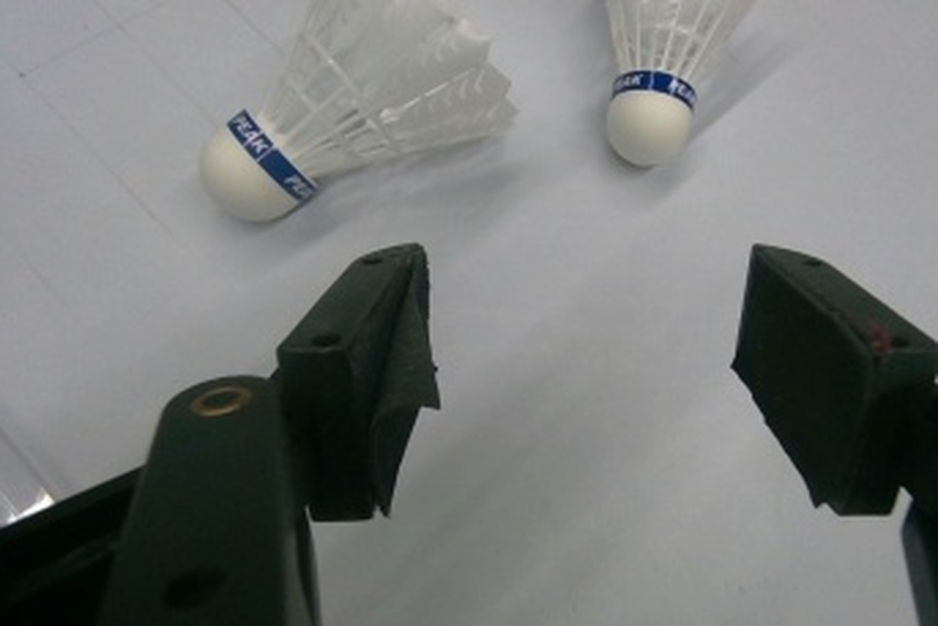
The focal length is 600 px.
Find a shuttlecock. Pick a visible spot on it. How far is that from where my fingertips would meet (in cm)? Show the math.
Where the fingertips would meet: at (582, 303), depth ≈ 10.8 cm
Shuttlecock: at (345, 105), depth ≈ 14.6 cm
Forward = object depth - fingertip depth = 14.6 - 10.8 = 3.8 cm
Right of the fingertips ≈ -5.6 cm
Down from the fingertips ≈ -5.1 cm
Distance = √(forward² + right² + down²) = √(3.8² + (-5.6)² + (-5.1)²) = 8.5 cm
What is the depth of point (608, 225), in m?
0.185
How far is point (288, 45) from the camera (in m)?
0.188
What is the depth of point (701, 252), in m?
0.187
